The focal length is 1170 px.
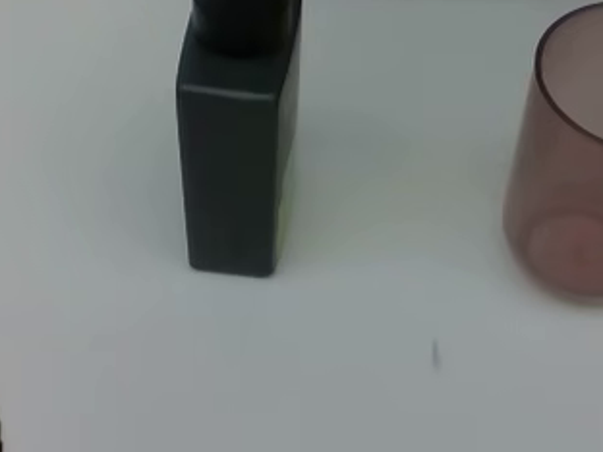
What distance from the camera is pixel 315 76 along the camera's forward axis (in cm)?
50.6

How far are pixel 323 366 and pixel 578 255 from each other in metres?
0.098

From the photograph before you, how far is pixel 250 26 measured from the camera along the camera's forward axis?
35.9 centimetres

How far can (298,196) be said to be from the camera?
1.534 feet

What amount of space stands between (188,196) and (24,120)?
115 mm

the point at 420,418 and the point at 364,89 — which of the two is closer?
the point at 420,418

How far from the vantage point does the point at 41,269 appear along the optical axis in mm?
445

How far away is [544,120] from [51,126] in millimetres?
210

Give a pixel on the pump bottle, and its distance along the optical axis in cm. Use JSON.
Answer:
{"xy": [238, 126], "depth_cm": 37.1}

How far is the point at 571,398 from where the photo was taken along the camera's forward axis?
418 mm

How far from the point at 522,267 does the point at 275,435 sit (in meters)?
0.116

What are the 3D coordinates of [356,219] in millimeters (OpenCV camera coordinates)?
(22, -3, 461)

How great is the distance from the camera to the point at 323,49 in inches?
20.29

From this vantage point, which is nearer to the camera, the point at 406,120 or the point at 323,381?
the point at 323,381

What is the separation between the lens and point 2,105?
19.36 inches

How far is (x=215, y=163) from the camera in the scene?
388 mm

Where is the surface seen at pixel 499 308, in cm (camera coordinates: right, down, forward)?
(7.3, 3.0, 43.9)
